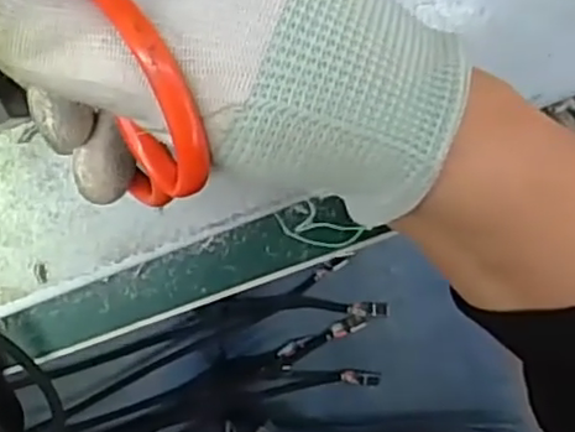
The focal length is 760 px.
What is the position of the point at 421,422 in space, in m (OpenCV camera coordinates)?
(0.071, 0.115, 0.467)

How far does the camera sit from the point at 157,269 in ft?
0.842

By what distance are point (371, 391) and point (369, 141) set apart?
332 millimetres

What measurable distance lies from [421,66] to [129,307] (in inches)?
5.36

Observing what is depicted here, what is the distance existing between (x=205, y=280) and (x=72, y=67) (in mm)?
114

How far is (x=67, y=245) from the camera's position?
0.237 meters

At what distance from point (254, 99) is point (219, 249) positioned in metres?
0.104

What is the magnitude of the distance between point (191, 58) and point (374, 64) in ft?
0.126

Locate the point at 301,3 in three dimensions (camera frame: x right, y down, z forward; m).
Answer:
(0.002, -0.045, 0.161)

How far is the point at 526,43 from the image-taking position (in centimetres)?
25.0

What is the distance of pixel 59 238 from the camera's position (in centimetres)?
23.6

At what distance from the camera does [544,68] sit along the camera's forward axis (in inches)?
9.92

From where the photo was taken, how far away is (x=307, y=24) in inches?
6.33

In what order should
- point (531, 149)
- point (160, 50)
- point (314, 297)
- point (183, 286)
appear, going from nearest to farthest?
point (160, 50) → point (531, 149) → point (183, 286) → point (314, 297)

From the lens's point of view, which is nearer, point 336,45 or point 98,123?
point 336,45

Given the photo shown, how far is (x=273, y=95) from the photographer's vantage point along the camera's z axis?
16.1 centimetres

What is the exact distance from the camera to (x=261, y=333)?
50.7 cm

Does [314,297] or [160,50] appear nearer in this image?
[160,50]

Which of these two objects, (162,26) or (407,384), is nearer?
(162,26)

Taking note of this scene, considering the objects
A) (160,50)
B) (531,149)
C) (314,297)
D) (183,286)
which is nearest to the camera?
(160,50)

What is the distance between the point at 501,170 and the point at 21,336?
16.4 cm

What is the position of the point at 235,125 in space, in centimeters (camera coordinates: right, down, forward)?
(-1.2, -2.0, 16.4)

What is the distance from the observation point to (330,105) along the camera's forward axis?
163mm
